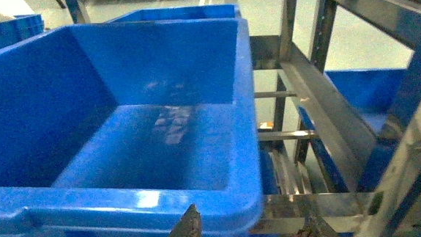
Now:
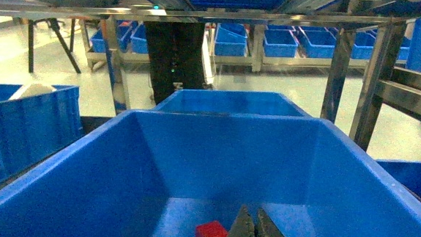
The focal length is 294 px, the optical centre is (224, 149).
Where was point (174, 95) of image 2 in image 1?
[128, 14]
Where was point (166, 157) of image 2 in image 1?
[107, 67]
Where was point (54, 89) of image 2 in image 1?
[13, 18]
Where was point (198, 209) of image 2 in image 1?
[140, 111]
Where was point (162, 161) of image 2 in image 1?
[104, 71]
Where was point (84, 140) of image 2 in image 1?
[8, 47]
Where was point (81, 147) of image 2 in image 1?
[2, 51]
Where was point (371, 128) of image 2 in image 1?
[328, 34]
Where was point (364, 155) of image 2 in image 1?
[244, 40]
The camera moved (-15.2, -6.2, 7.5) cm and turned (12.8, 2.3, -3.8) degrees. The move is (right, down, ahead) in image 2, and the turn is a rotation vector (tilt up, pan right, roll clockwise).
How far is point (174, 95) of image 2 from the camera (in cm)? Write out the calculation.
Match in image 1: (128, 14)
Lens distortion: small
Corrected for the turn = (128, 14) rotated by (-12.8, -2.3, 3.8) degrees = (129, 80)
Shift in x = 129 − 174 = -45 px
Pixels from centre = 129 − 224 = -95 px
Depth = (focal length × move right − pixels from centre × move ahead) / shift = (294 × (-15.2) − (-95) × 7.5) / (-45) = (-4468.8 − (-712.5)) / (-45) = -3756.3 / (-45) = 83.5 cm
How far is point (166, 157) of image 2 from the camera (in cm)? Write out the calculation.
Match in image 1: (107, 67)
Lens distortion: small
Corrected for the turn = (107, 67) rotated by (-12.8, -2.3, 3.8) degrees = (101, 126)
Shift in x = 101 − 166 = -65 px
Pixels from centre = 101 − 224 = -123 px
Depth = (focal length × move right − pixels from centre × move ahead) / shift = (294 × (-15.2) − (-123) × 7.5) / (-65) = (-4468.8 − (-922.5)) / (-65) = -3546.3 / (-65) = 54.6 cm
